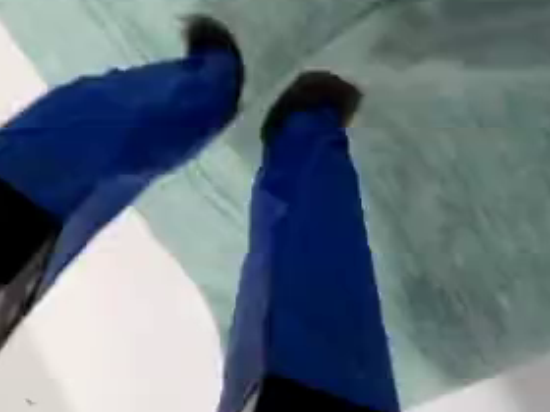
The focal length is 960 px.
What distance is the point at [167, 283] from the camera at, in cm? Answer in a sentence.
Measured from the camera, the point at [167, 283] is 24.5 cm away.
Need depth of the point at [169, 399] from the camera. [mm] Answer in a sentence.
The estimated depth of the point at [169, 399] from the camera is 264 mm.
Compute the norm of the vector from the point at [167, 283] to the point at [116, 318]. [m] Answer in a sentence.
Between the point at [167, 283] and the point at [116, 318], the distance is 0.026 m.
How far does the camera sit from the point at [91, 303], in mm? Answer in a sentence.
In camera coordinates, the point at [91, 303] has a depth of 265 mm.
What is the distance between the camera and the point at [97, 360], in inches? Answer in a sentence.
The z-distance from the camera to the point at [97, 360] is 10.8 in.
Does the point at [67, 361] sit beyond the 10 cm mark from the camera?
Yes
